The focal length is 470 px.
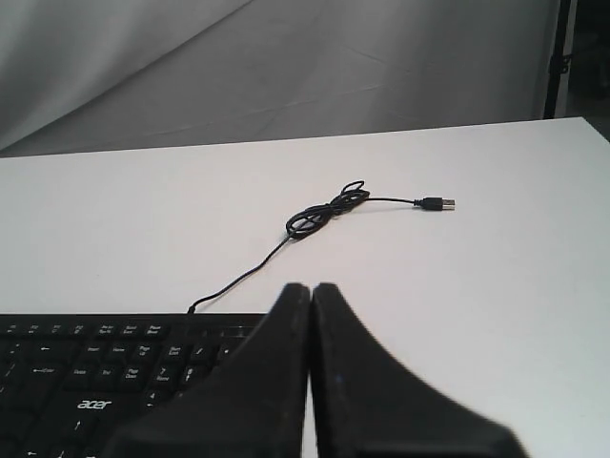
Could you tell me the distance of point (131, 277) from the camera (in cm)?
44.2

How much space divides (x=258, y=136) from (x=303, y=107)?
0.427 ft

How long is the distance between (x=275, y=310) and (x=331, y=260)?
33.5cm

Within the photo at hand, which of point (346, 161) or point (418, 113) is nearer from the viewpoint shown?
point (346, 161)

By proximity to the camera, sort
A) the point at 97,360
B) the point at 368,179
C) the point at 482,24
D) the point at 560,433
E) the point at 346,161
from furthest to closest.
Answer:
1. the point at 482,24
2. the point at 346,161
3. the point at 368,179
4. the point at 97,360
5. the point at 560,433

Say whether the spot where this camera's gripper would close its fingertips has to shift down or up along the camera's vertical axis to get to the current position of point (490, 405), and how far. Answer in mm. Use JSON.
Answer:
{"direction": "down", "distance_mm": 87}

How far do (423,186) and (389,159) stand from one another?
0.08 m

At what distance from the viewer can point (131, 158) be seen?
0.68 m

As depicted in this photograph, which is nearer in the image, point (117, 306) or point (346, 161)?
point (117, 306)

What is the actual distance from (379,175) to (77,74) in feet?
2.58

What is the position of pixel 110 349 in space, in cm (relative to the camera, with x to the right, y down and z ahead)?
(-14.0, 10.0, 34.2)

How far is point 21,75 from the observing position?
1.02 m

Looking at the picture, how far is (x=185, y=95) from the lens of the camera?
1061mm

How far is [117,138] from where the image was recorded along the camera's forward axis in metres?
1.12

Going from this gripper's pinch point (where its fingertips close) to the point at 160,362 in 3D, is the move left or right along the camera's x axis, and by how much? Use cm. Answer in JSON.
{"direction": "left", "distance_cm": 10.1}

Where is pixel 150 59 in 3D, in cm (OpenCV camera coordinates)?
(-33.0, -32.3, 101.3)

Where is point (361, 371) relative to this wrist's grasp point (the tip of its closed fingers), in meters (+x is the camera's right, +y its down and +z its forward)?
(0.007, -0.008, -0.046)

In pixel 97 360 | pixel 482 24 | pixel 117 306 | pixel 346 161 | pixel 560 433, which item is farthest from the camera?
pixel 482 24

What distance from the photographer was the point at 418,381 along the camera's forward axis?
0.07 metres

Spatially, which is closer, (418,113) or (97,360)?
(97,360)

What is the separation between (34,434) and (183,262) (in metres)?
0.19

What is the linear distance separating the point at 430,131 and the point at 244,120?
21.93 inches

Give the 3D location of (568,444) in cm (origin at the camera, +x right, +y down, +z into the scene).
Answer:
(14.9, 13.2, 26.8)

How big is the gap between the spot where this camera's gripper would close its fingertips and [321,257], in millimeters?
316

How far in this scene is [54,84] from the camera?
1035 mm

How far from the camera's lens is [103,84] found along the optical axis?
104.0 cm

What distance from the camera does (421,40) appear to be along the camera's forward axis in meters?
0.97
